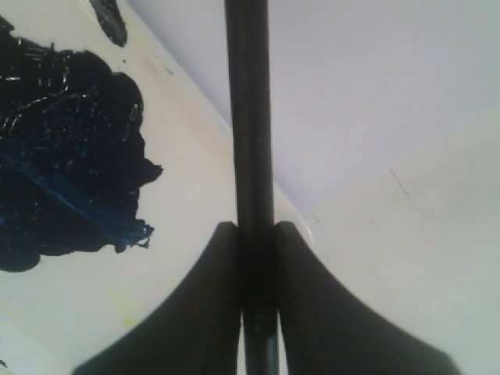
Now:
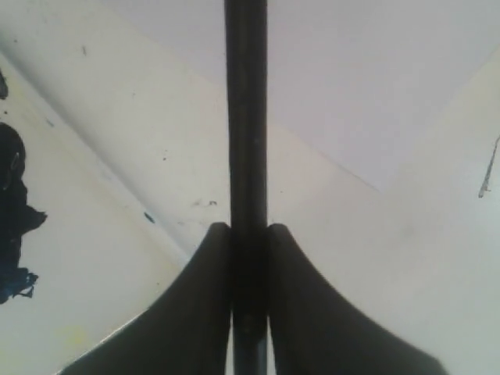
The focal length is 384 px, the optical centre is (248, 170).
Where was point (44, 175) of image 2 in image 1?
[162, 127]
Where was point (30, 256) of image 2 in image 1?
[148, 208]
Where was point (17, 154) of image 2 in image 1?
[135, 105]
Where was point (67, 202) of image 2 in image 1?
[183, 156]
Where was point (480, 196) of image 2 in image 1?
out of view
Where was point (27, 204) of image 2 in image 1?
[145, 157]
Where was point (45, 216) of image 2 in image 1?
[162, 169]
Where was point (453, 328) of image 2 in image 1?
out of view
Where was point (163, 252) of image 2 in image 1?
hidden
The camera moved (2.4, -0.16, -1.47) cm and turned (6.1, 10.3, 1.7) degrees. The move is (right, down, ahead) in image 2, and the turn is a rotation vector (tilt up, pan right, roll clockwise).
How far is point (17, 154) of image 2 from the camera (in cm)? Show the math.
Same point in image 1: (135, 105)
Lens distortion: small
With the camera's turn undone = (135, 105) rotated by (-6.1, -10.3, -1.7) degrees = (55, 148)
Disparity in x = 55 − 17 = 38 px
Pixels from centre = 55 − 248 = -193 px
Depth = (focal length × move right − pixels from centre × move ahead) ÷ disparity = (384 × 2.4 − (-193) × (-1.47)) ÷ 38 = (921.6 − 283.71) ÷ 38 = 637.89 ÷ 38 = 16.8 cm
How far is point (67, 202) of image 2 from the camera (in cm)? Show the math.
Same point in image 1: (183, 156)
Lens distortion: small
With the camera's turn undone = (183, 156) rotated by (-6.1, -10.3, -1.7) degrees = (109, 200)
Disparity in x = 109 − 67 = 42 px
Pixels from centre = 109 − 248 = -139 px
Depth = (focal length × move right − pixels from centre × move ahead) ÷ disparity = (384 × 2.4 − (-139) × (-1.47)) ÷ 42 = (921.6 − 204.33) ÷ 42 = 717.27 ÷ 42 = 17.1 cm
